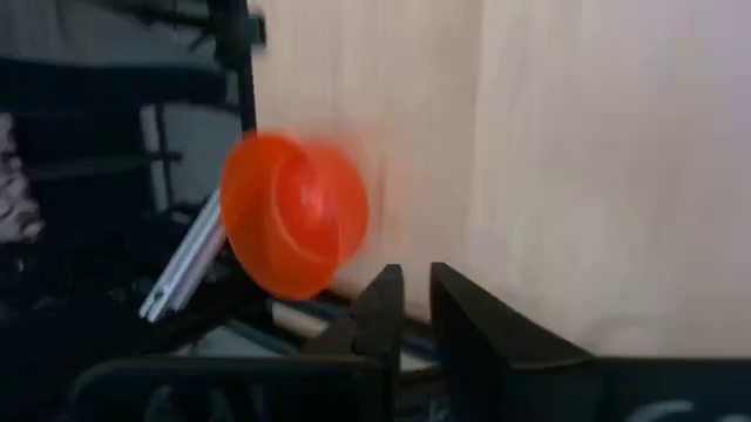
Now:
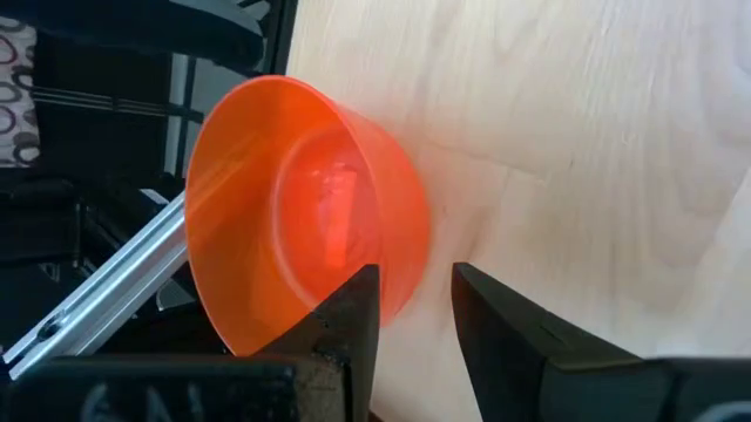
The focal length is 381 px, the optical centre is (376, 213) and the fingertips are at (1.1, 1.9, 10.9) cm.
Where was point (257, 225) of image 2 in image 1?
[263, 210]
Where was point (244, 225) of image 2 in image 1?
[255, 211]
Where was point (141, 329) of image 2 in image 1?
[208, 290]
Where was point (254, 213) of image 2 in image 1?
[259, 203]
